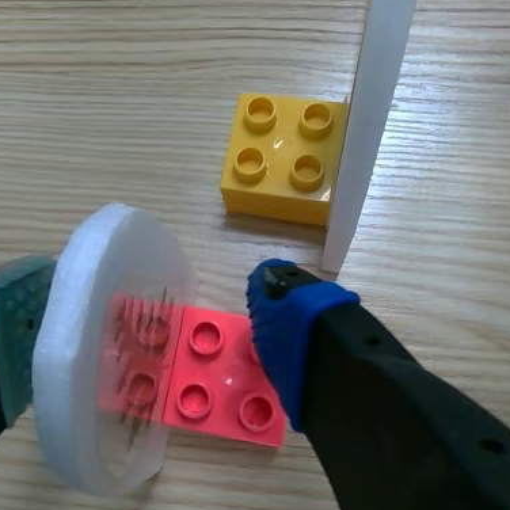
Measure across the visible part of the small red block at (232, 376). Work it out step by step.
True size ≈ 3.2 cm
Edge pixels: (221, 435), (244, 315)
Apparent size = √((244 − 221)² + (435 − 315)²) = 122 px
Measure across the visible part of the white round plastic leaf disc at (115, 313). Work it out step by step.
True size ≈ 5.4 cm
Edge pixels: (82, 490), (135, 207)
Apparent size = √((135 − 82)² + (490 − 207)²) = 288 px
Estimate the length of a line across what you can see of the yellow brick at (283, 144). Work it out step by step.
True size ≈ 3.6 cm
Edge pixels: (273, 217), (291, 96)
Apparent size = √((291 − 273)² + (217 − 96)²) = 122 px
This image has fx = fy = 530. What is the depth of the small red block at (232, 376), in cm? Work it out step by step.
Distance = focal length × true size / apparent size = 530 × 3.2 / 122 = 13.9 cm
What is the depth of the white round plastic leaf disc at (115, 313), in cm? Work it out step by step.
Distance = focal length × true size / apparent size = 530 × 5.4 / 288 = 9.9 cm
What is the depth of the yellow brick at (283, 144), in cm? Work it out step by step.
Distance = focal length × true size / apparent size = 530 × 3.6 / 122 = 15.6 cm
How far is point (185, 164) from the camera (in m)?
0.178
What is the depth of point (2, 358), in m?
0.084
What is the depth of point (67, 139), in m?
0.184
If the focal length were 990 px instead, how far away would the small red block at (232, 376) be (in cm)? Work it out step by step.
Distance = focal length × true size / apparent size = 990 × 3.2 / 122 = 26.0 cm
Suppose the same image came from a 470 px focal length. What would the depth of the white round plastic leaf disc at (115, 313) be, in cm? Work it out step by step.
Distance = focal length × true size / apparent size = 470 × 5.4 / 288 = 8.8 cm
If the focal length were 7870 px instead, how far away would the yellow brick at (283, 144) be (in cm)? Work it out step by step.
Distance = focal length × true size / apparent size = 7870 × 3.6 / 122 = 232.2 cm
